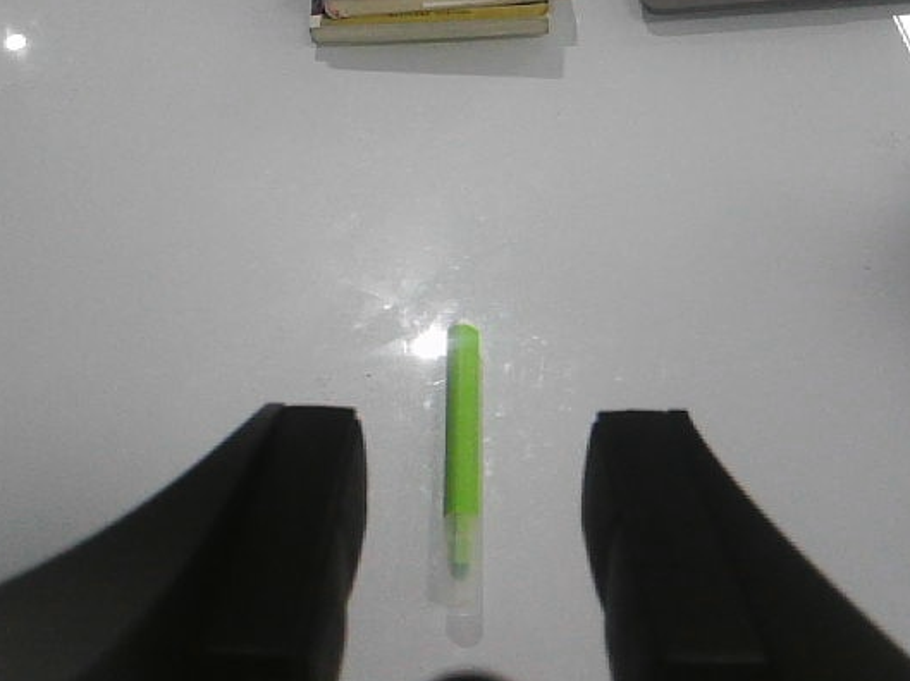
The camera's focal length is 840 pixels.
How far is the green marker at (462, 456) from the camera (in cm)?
37.8
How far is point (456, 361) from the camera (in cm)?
40.0
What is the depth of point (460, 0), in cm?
53.1
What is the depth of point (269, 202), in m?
0.48
